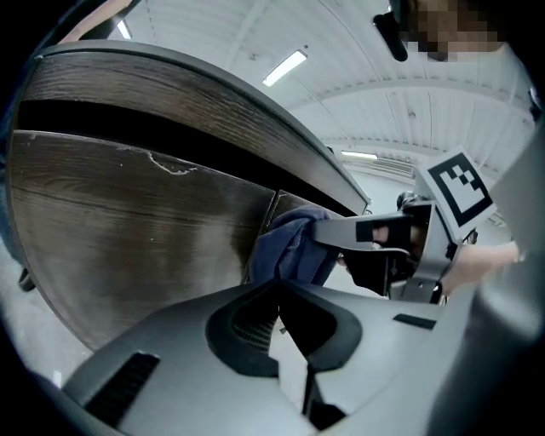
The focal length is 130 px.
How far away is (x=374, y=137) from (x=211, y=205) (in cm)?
403.3

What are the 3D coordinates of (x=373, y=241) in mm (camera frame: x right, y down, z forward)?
(88, 23, 98)

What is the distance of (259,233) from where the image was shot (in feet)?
0.622

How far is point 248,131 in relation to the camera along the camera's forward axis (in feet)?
0.387

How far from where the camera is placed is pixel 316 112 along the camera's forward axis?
8.838ft

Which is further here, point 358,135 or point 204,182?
point 358,135

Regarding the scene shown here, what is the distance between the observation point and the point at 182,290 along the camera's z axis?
0.497ft

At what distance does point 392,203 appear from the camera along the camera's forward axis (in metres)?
3.077

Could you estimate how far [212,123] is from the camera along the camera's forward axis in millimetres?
97

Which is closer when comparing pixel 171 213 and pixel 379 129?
pixel 171 213

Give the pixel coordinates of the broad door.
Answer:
[128,231]

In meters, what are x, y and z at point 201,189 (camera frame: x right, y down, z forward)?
(-0.077, -0.027, 0.121)

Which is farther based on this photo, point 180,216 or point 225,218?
point 225,218

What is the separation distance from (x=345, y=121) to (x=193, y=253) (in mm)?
3837

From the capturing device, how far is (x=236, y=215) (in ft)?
0.513

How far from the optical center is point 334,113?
2.443m

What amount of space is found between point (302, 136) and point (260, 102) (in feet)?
0.234

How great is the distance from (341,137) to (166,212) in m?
4.525
